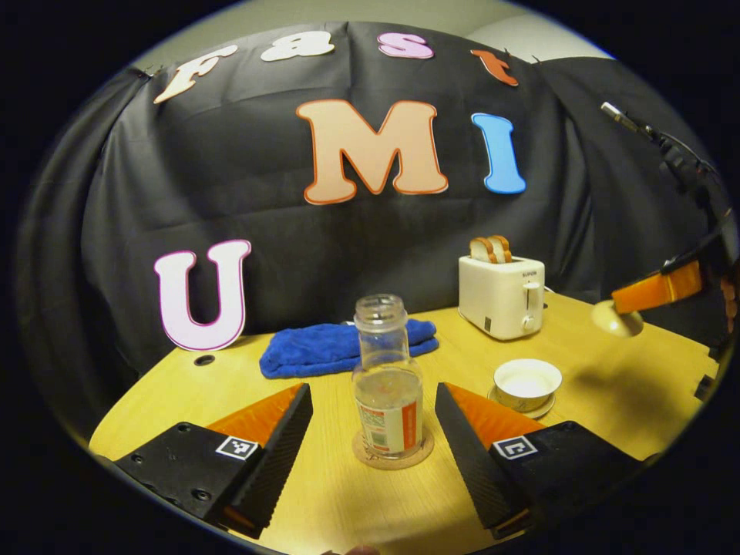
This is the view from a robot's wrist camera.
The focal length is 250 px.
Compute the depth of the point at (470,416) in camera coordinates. It's about 9.3 cm away.
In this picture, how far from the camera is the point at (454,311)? 61.4 cm.
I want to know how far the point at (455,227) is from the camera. Estimated at 59.2 cm.
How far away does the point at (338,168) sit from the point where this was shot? Maybe 49.9 cm.
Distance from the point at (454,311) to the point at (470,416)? Approximately 54.9 cm.
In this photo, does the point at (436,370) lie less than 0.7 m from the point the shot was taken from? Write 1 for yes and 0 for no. 1
